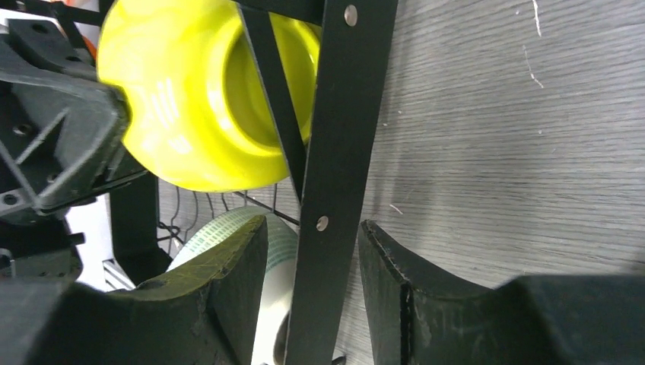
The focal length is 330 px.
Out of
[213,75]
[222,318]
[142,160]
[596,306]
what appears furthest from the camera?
[142,160]

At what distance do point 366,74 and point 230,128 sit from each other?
0.057m

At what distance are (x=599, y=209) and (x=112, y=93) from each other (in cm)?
19.7

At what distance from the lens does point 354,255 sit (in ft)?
0.733

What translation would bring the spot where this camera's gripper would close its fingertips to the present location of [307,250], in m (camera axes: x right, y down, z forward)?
(-0.002, 0.009, -0.009)

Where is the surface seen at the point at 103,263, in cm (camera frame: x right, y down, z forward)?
(-47.7, 17.0, 72.2)

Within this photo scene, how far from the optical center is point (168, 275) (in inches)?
3.26

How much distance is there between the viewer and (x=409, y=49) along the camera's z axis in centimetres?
17.7

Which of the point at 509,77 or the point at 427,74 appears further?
the point at 427,74

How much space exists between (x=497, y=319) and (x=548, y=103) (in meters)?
0.133

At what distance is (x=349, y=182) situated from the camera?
14.5cm

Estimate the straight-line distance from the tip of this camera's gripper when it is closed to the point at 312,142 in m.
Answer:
0.044

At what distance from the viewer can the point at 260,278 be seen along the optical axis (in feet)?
0.419

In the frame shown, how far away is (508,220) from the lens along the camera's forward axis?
15.5cm

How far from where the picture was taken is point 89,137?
0.451ft

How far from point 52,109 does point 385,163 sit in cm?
16.9

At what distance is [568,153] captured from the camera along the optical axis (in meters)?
0.136

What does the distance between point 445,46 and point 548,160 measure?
7.3 cm

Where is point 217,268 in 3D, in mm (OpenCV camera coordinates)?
(-27, 22, 87)

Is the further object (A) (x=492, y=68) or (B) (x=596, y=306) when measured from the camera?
(A) (x=492, y=68)

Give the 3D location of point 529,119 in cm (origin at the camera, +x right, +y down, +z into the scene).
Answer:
(9.3, -3.0, 14.4)

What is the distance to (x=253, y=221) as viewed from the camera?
0.134m

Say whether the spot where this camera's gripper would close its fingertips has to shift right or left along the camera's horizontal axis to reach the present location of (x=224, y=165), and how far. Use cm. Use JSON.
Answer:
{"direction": "left", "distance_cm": 3.6}

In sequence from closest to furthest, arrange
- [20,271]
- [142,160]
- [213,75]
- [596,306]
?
[596,306], [213,75], [142,160], [20,271]

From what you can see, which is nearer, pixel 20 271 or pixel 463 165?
pixel 463 165

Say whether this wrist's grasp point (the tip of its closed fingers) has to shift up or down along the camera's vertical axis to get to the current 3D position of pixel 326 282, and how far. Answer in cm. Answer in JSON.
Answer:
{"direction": "down", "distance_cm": 2.7}
